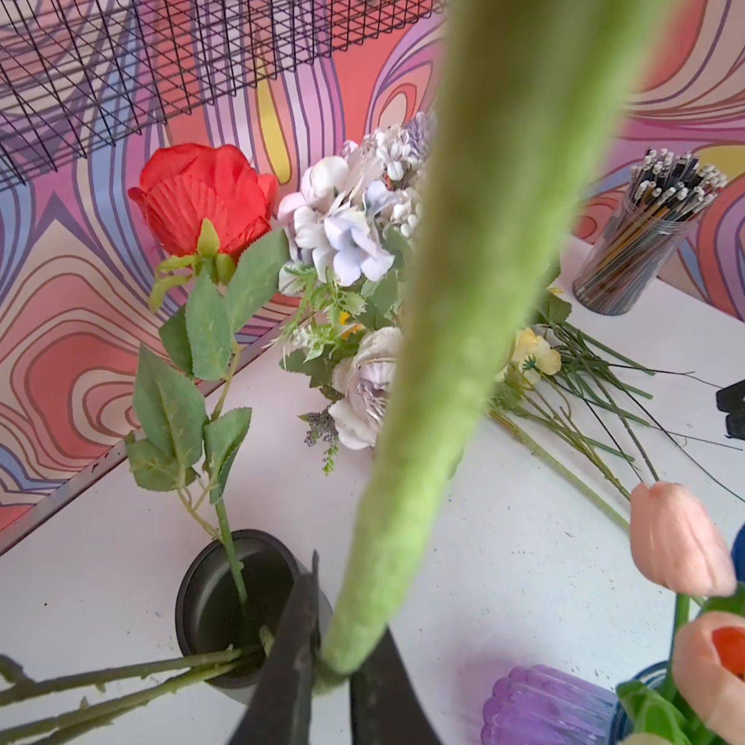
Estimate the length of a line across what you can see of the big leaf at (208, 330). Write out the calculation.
True span ≈ 4.9 cm
Endpoints: (202, 277), (215, 379)
Span in the image = √((215 - 202)² + (379 - 277)²) = 103 px
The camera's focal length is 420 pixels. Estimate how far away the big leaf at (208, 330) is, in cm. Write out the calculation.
Depth = focal length · true span / span in the image = 420 · 4.9 / 103 = 20.0 cm
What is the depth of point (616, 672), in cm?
37.1
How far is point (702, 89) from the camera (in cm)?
52.8
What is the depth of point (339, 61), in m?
0.469
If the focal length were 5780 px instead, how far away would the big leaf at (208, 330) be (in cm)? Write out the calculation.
Depth = focal length · true span / span in the image = 5780 · 4.9 / 103 = 275.0 cm
